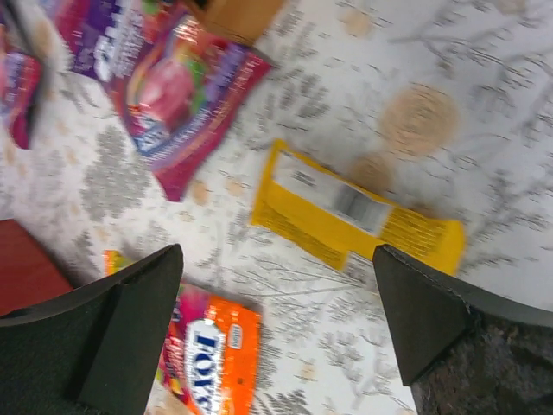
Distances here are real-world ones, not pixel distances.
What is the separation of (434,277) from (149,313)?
9.2 centimetres

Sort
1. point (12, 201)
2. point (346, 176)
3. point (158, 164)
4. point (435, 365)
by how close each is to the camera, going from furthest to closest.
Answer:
1. point (12, 201)
2. point (158, 164)
3. point (346, 176)
4. point (435, 365)

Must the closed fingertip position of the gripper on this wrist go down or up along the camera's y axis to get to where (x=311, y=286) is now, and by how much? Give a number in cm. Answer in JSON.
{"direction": "down", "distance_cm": 3.5}

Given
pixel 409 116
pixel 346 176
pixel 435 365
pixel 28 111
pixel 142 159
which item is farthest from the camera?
pixel 28 111

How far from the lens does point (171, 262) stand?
0.442 feet

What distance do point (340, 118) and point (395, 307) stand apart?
12.5 centimetres

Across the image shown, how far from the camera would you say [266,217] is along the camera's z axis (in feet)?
0.746

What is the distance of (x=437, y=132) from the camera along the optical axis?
18.0cm

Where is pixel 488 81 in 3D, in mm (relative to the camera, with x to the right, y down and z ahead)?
(103, -64, 165)

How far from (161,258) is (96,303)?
42 mm

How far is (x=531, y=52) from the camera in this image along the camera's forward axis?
15.4 cm

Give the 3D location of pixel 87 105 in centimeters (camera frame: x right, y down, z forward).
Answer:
(-19.9, -10.9, 34.8)

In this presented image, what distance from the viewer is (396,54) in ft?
0.605

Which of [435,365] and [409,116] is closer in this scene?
[435,365]

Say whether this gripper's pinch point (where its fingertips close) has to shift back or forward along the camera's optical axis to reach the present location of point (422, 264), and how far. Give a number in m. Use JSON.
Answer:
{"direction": "back", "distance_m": 0.035}

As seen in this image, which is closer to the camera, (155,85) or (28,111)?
(155,85)

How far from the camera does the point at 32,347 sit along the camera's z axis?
0.199ft

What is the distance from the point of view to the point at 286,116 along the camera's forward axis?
0.227m

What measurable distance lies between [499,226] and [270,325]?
6.86 inches

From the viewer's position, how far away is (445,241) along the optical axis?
17.4cm

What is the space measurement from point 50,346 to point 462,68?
0.198 m

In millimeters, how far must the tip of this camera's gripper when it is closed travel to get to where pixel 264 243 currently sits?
106

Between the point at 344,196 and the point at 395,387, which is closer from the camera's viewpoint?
the point at 344,196

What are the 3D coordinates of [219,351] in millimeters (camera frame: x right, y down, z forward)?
(-50, 115, 277)

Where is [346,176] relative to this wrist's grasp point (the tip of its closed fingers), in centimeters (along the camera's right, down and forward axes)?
(4.3, -4.0, 6.2)

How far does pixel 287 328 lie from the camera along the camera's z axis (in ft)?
0.847

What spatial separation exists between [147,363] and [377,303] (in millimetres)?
149
